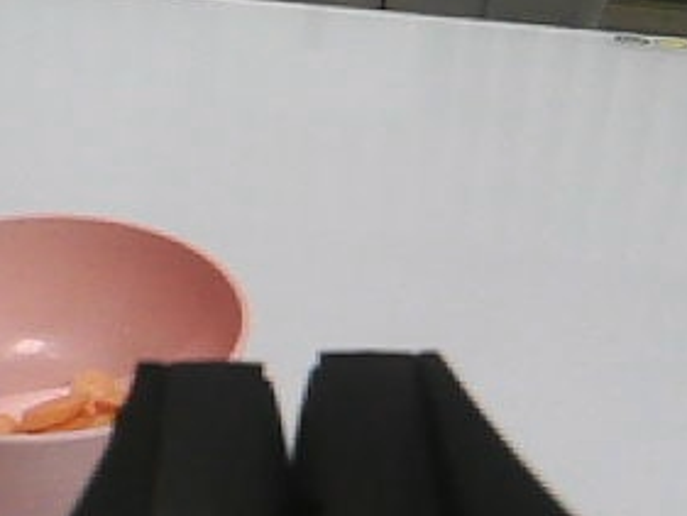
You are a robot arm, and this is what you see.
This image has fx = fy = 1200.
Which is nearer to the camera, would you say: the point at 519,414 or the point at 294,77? The point at 519,414
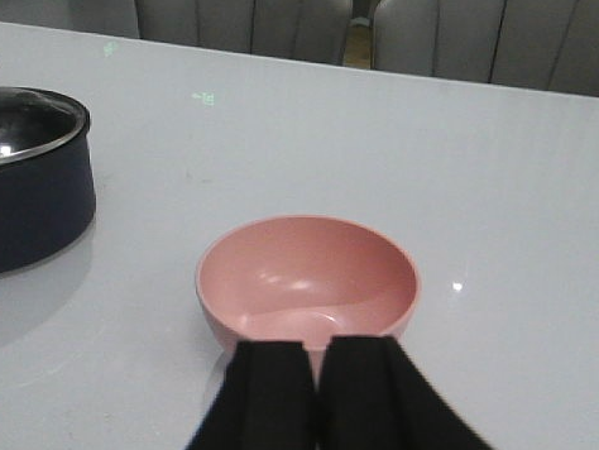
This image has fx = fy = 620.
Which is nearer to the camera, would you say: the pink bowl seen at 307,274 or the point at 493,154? The pink bowl seen at 307,274
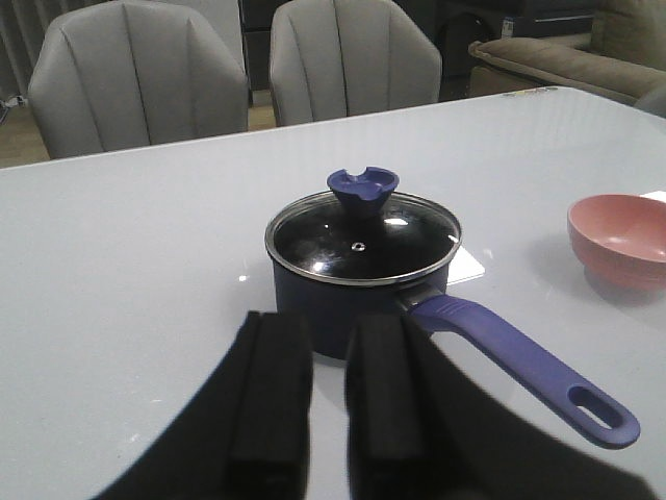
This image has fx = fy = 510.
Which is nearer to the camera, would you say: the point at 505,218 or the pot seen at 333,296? The pot seen at 333,296
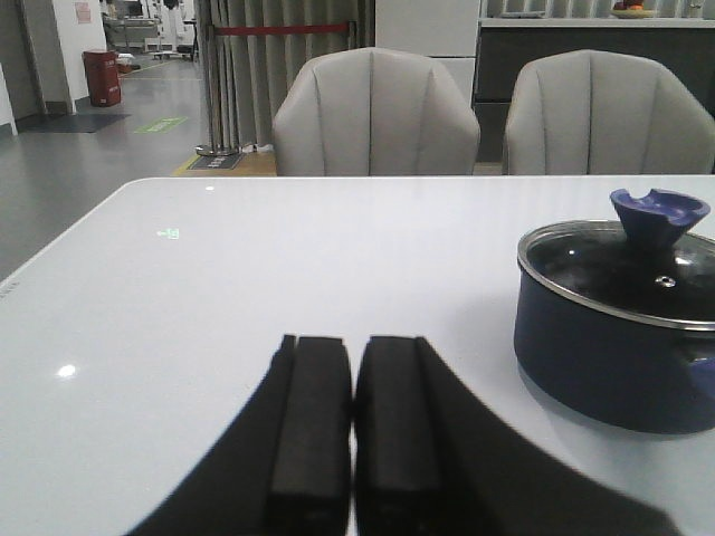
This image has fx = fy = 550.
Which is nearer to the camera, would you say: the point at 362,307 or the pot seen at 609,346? The pot seen at 609,346
